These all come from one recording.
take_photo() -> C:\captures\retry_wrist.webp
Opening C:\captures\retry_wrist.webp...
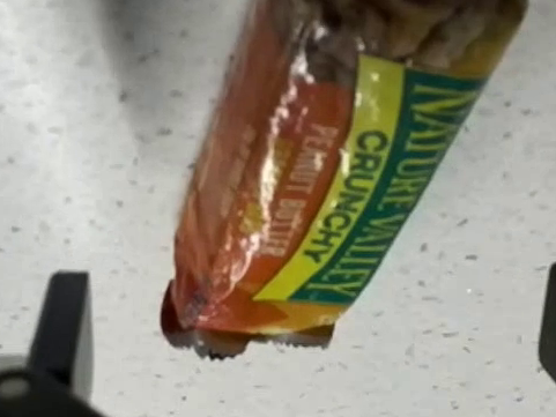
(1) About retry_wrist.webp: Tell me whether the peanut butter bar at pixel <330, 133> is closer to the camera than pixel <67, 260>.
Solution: Yep
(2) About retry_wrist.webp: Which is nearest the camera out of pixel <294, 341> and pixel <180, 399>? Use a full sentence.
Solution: When pixel <294, 341> and pixel <180, 399> are compared by distance to the camera, the closer is pixel <294, 341>.
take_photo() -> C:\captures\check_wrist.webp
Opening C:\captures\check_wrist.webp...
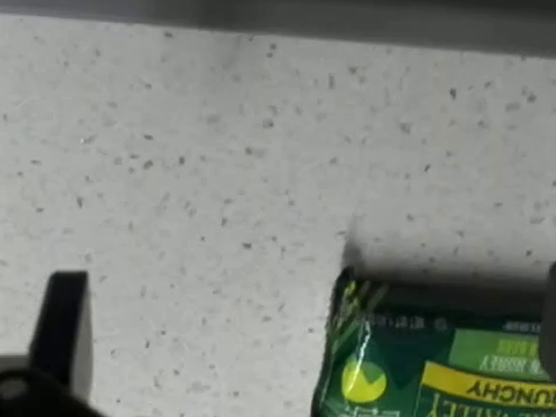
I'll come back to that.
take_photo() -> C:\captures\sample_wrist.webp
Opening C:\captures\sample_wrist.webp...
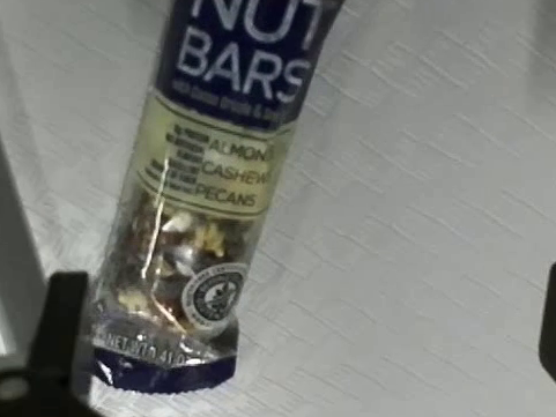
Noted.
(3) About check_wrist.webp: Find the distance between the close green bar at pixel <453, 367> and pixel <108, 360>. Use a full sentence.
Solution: Measured point to point, the close green bar at pixel <453, 367> and pixel <108, 360> are 10.7 cm apart.
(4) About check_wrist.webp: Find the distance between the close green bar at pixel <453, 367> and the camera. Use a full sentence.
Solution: Looking through the camera, the close green bar at pixel <453, 367> is about 26.2 cm away.
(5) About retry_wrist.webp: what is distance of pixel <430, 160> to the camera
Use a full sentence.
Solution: The scene depth at pixel <430, 160> is 15.8 cm.
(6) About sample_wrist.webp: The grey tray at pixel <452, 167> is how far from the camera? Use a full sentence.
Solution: The photo places the grey tray at pixel <452, 167> at a depth of 22.5 cm.
